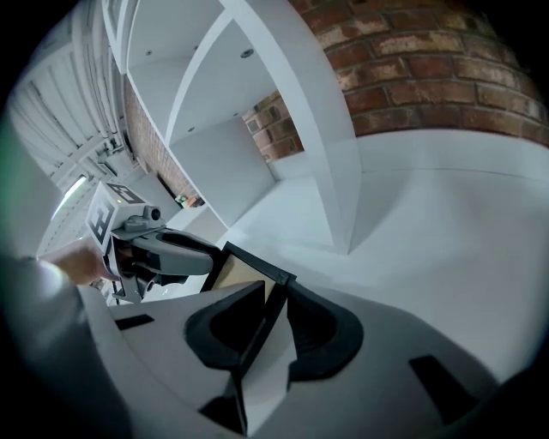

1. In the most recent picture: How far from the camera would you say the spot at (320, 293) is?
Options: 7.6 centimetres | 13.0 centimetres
13.0 centimetres
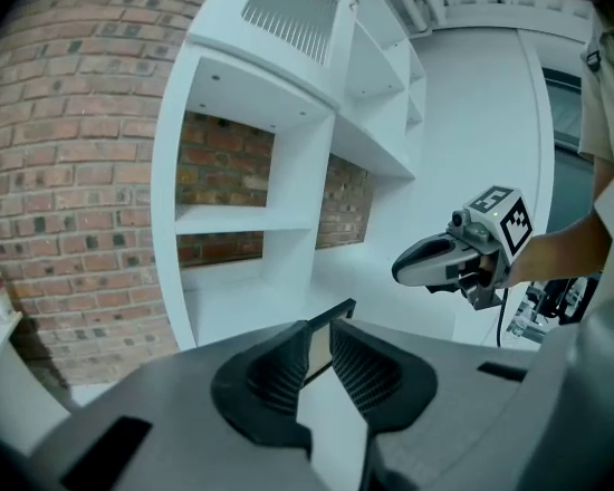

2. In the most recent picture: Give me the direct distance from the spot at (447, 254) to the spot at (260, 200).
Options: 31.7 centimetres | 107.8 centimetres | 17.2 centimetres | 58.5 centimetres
58.5 centimetres
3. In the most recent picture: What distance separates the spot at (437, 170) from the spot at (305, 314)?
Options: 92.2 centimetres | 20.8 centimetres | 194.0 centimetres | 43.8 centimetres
92.2 centimetres
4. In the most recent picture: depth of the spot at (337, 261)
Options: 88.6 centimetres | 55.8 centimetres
88.6 centimetres
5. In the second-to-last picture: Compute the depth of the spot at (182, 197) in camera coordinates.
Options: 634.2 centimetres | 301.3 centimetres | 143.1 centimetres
143.1 centimetres
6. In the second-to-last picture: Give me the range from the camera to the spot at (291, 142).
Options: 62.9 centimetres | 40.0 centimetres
40.0 centimetres
